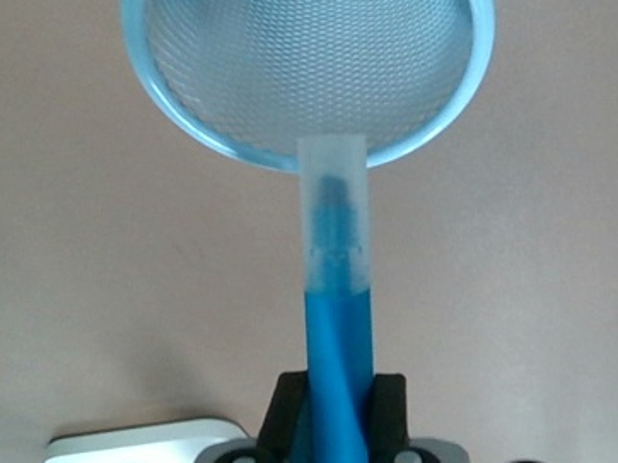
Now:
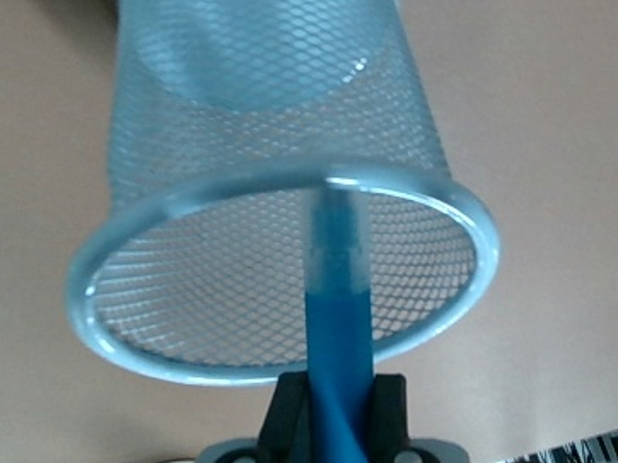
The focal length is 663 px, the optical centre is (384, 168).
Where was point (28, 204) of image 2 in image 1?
[106, 71]
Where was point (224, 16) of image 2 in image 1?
out of view
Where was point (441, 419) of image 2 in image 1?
[476, 419]
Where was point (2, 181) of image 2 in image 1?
[88, 42]
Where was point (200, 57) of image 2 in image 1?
out of view
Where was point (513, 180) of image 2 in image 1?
[550, 111]
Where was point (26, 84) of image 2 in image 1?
out of view
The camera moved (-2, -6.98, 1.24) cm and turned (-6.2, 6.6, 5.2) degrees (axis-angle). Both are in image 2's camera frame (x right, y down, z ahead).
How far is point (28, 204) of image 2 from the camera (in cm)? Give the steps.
Match in image 1: (106, 71)
Lens distortion: small
Without the rotation = (106, 71) rotated by (6.2, -6.6, -5.2) degrees = (-8, 20)
Parallax in y = 20 − 204 = -184 px
Pixels from centre = 20 − 168 = -148 px
Depth = (focal length × move down − pixels from centre × move ahead) ÷ parallax = (663 × (-6.98) − (-148) × 1.24) ÷ (-184) = (-4627.74 − (-183.52)) ÷ (-184) = -4444.22 ÷ (-184) = 24.2 cm
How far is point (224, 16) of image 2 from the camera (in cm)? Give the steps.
Match in image 1: out of view, so can't triangulate
Depth by eye ≈ 13.3 cm
